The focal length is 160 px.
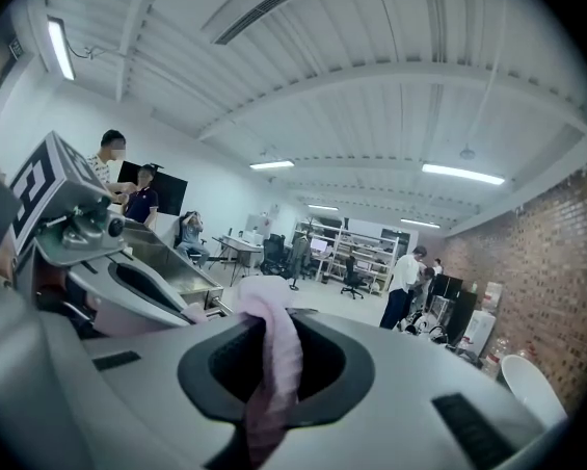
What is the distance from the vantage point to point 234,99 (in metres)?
1.737

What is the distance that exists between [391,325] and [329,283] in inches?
109.04

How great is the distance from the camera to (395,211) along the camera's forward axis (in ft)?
14.344

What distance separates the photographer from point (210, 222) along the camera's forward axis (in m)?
3.585

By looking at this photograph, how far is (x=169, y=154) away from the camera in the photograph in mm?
2472

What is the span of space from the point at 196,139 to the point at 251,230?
2.737 m

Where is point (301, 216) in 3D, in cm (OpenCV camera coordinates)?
(29.3, -63.3, 540.6)

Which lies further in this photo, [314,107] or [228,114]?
[228,114]

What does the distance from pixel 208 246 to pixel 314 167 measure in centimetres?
319.9

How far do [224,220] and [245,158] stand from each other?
180.7 cm

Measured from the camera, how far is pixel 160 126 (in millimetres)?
2126

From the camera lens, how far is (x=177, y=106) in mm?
1810

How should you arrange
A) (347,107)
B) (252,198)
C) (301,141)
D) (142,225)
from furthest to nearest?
(252,198) → (301,141) → (347,107) → (142,225)

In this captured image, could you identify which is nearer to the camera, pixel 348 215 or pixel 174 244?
pixel 174 244

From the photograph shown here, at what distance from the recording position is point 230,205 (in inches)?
154.78

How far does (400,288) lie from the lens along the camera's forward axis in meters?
1.970

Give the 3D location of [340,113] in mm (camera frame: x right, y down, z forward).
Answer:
(650, -1589, 1721)

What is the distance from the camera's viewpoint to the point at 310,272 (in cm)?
493.0

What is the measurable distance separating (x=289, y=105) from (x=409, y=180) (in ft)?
9.051

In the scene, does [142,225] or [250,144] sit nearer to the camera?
[142,225]

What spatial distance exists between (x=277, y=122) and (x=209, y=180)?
7.210 feet

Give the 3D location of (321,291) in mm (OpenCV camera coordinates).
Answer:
(717, 1426, 3821)

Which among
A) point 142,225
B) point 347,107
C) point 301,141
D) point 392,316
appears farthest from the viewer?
point 301,141
